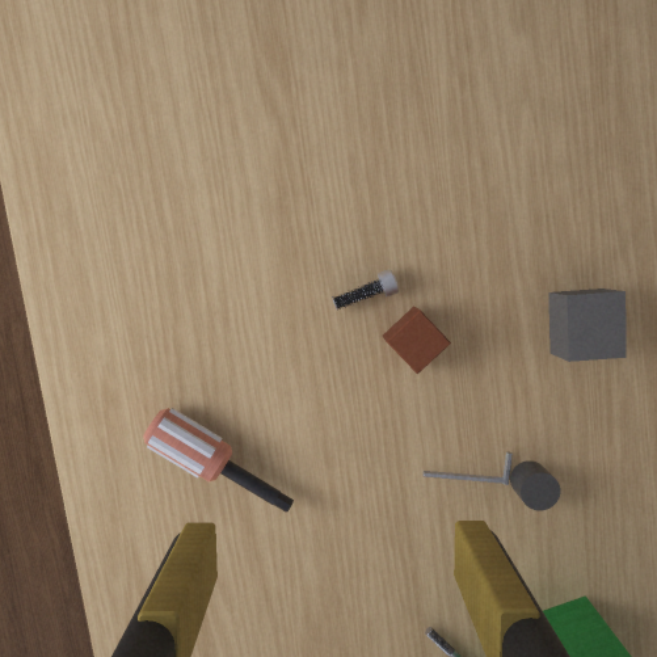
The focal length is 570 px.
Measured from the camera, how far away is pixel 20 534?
4.095 feet

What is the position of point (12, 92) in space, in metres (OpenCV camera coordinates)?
(-0.187, -0.140, 0.338)

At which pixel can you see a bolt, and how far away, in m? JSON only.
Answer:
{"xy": [369, 290], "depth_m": 0.342}

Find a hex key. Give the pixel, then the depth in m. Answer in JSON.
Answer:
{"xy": [476, 476], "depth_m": 0.365}

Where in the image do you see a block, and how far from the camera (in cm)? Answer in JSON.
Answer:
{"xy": [588, 324], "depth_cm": 32.8}

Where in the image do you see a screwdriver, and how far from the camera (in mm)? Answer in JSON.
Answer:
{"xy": [205, 454], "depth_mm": 340}

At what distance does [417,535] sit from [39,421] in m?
1.08

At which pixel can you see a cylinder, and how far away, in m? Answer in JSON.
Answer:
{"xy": [535, 485], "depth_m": 0.347}

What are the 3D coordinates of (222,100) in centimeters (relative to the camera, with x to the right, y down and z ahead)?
(-6.3, -13.5, 33.9)

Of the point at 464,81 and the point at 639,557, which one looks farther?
the point at 639,557

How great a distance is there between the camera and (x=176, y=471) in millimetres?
367

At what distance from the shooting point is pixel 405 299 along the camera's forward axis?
1.160 feet

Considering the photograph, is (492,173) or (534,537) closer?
(492,173)

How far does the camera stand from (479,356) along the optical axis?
358 millimetres

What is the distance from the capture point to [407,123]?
1.117 ft

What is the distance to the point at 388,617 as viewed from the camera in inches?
14.95

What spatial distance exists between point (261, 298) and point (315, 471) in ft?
0.38

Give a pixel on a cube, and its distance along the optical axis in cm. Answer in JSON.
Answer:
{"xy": [416, 340], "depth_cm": 33.0}

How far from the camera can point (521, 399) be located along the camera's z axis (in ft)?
1.19

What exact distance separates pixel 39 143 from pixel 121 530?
0.25 meters

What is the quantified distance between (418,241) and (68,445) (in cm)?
25.5

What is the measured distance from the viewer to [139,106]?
13.36 inches
